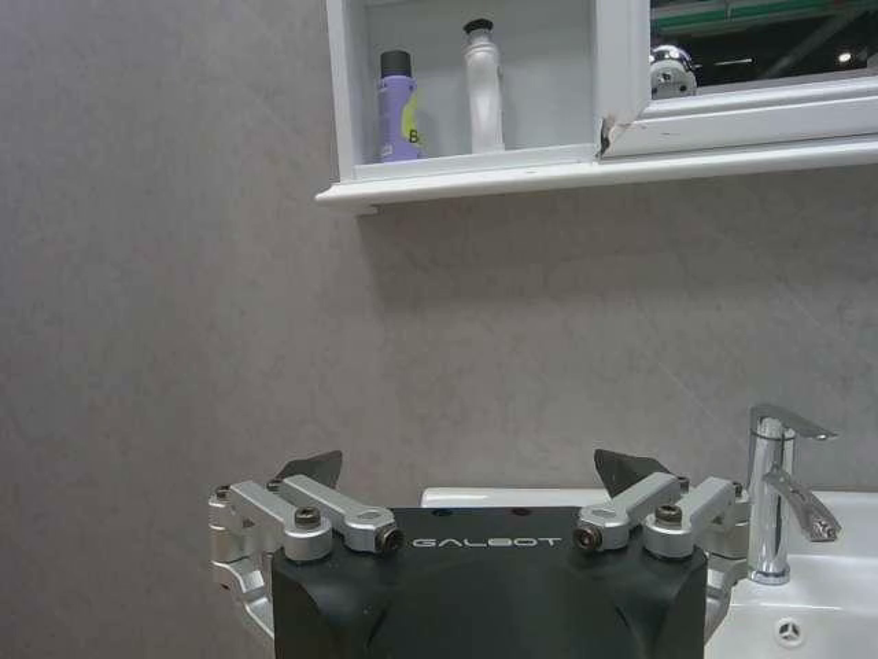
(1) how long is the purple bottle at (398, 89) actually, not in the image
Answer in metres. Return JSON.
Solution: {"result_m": 0.12}
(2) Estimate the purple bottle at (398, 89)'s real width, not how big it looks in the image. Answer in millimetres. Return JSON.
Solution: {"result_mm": 40}
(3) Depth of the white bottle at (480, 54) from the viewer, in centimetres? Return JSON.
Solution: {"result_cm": 58}
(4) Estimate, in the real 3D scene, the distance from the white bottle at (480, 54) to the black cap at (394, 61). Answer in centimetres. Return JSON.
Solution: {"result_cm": 9}
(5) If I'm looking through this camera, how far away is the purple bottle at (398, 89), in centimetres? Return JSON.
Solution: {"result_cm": 59}
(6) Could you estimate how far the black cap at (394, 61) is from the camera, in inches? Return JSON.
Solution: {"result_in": 23}
